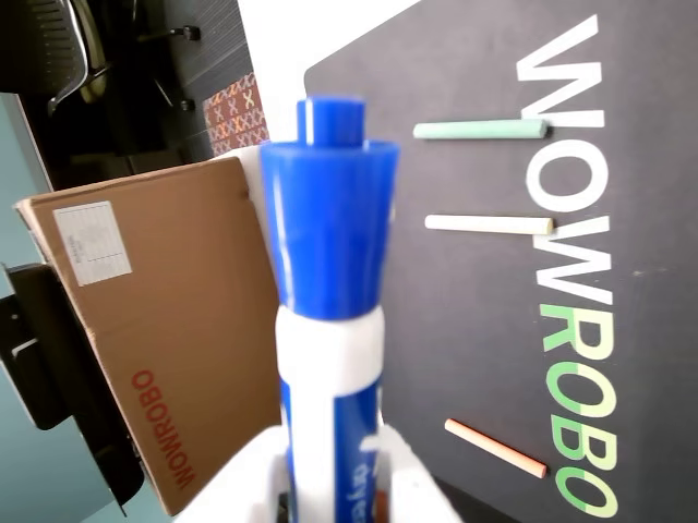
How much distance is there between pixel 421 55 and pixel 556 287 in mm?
168

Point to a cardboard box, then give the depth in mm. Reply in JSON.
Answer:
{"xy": [153, 326], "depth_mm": 443}

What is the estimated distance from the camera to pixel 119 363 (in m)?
0.424

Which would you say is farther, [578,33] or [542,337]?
[542,337]

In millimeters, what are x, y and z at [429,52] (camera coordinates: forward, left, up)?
(238, -52, 135)

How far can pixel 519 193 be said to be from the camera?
0.745ft

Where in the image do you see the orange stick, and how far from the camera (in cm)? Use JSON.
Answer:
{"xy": [495, 449], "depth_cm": 30.1}

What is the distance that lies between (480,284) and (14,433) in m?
3.042

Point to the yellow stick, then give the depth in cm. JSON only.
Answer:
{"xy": [489, 224], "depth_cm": 24.0}

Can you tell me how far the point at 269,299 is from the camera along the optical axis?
1.783 ft

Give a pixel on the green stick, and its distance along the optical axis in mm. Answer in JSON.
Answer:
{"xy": [480, 129], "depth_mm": 227}

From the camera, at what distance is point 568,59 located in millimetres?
187

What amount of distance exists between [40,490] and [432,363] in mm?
3155

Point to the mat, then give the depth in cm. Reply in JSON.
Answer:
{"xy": [458, 326], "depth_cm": 29.6}

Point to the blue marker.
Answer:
(327, 262)

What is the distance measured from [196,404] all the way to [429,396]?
1.009 ft

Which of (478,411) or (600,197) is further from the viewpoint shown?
(478,411)

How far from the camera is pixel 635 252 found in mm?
194

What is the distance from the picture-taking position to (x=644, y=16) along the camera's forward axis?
0.160 metres

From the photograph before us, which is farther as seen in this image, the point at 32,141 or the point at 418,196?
the point at 32,141

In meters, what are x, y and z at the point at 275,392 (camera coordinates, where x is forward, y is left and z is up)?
(0.565, 0.107, -0.188)

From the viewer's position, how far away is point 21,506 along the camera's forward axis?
228.0 centimetres

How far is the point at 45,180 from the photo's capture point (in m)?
1.836
